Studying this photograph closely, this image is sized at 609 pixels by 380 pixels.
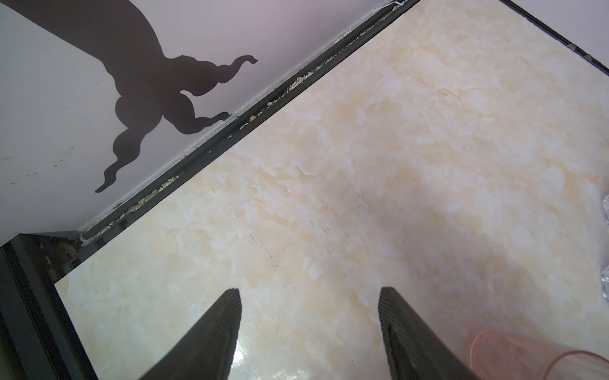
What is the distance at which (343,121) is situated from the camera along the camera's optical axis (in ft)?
0.919

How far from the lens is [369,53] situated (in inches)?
12.33

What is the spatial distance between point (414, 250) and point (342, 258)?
0.267 feet

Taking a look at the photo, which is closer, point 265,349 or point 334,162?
point 265,349

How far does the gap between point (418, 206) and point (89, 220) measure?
1.366 ft

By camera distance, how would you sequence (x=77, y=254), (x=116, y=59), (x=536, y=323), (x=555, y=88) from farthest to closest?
1. (x=555, y=88)
2. (x=77, y=254)
3. (x=536, y=323)
4. (x=116, y=59)

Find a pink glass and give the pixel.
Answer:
(527, 358)

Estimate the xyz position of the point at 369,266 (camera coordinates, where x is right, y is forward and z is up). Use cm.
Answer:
(6.6, 23.1, -8.7)

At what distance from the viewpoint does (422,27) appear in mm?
330

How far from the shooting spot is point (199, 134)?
31.2cm

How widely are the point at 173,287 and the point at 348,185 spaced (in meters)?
0.215

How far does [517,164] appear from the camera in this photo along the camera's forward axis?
0.881ft

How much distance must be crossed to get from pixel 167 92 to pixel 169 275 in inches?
7.38

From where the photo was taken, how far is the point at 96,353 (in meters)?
0.204

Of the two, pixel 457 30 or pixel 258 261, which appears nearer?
pixel 258 261

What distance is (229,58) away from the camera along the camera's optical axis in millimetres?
265

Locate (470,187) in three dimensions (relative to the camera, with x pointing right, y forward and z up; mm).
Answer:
(196, 258, -8)

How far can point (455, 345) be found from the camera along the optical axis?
0.211 metres
